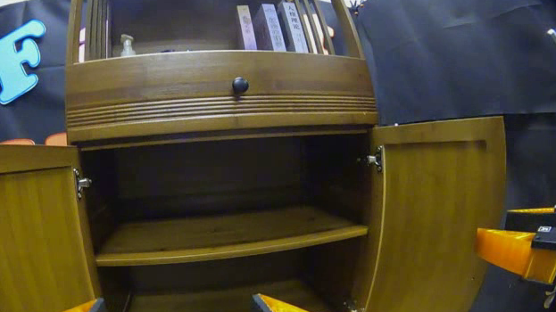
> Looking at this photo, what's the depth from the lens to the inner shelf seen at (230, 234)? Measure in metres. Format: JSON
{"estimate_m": 0.528}
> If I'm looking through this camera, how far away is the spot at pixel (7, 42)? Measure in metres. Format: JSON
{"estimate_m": 0.574}
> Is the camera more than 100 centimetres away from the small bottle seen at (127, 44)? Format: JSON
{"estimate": false}
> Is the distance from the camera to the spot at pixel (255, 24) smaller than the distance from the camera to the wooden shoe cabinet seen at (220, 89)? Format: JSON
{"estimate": false}
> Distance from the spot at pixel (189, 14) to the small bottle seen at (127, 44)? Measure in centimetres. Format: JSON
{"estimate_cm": 23.4}
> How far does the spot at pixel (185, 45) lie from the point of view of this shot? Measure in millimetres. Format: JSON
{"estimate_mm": 739}
